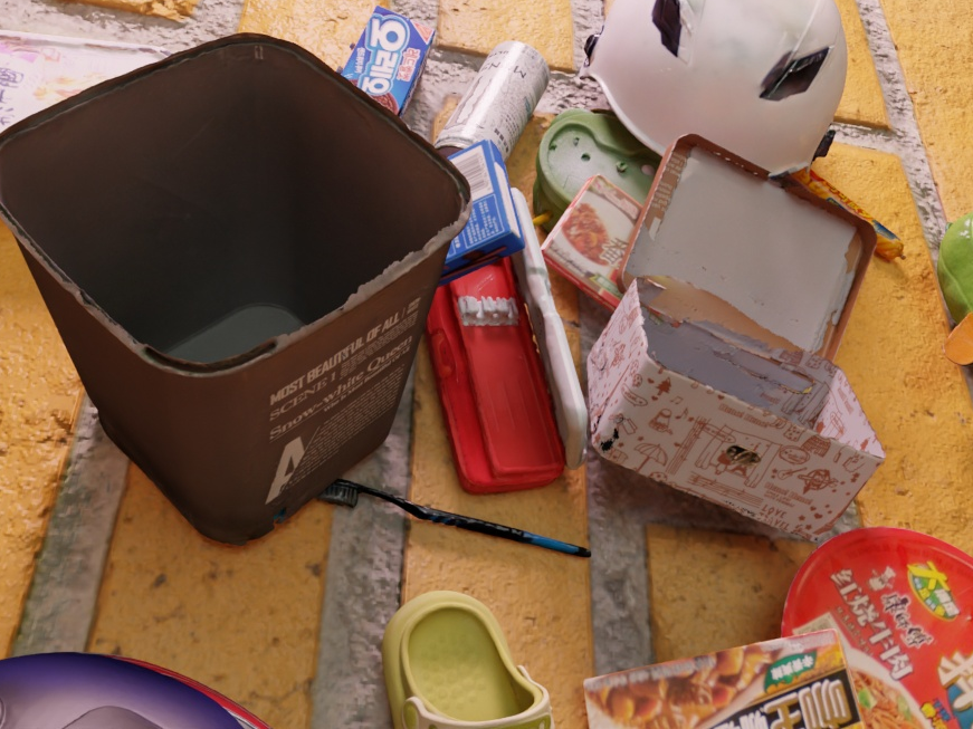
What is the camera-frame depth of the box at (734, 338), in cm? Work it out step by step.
Opposite edges: (806, 188), (685, 493)
Real span across the line of sight ~ 23.1 cm
Span in the image = sqrt((806 - 685)**2 + (493 - 188)**2) = 328 px
Focal length ~ 1030 px
Depth = focal length * real span / span in the image = 1030 * 23.1 / 328 = 72.5 cm
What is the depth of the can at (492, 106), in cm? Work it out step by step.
Opposite edges: (520, 41), (447, 156)
Real span across the line of sight ~ 11.3 cm
Span in the image = sqrt((520 - 447)**2 + (156 - 41)**2) = 136 px
Depth = focal length * real span / span in the image = 1030 * 11.3 / 136 = 85.6 cm
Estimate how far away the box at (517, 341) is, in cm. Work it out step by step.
Opposite edges: (511, 189), (579, 466)
Real span across the line of sight ~ 19.7 cm
Span in the image = sqrt((579 - 511)**2 + (466 - 189)**2) = 285 px
Depth = focal length * real span / span in the image = 1030 * 19.7 / 285 = 71.2 cm
